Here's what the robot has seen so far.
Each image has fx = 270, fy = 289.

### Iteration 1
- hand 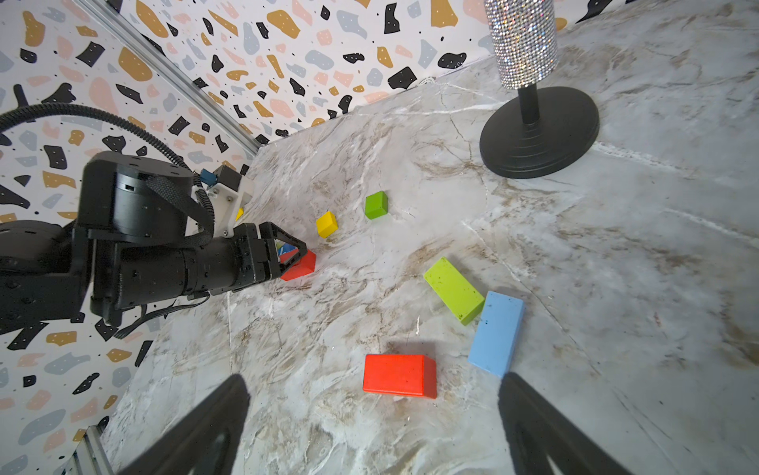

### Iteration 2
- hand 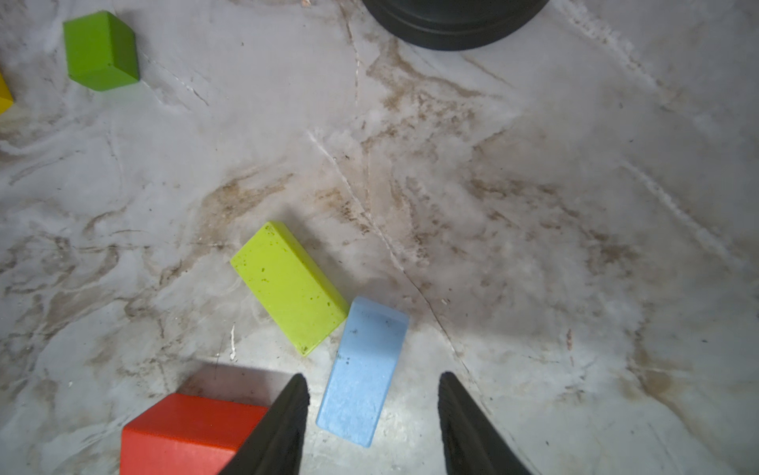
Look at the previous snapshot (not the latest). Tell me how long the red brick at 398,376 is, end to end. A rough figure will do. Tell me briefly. Around 6 centimetres, longest side.
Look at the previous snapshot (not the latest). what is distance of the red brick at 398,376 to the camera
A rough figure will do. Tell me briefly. About 23 centimetres from the camera.
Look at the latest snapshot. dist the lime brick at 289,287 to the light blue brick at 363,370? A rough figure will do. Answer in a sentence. That's roughly 5 centimetres.
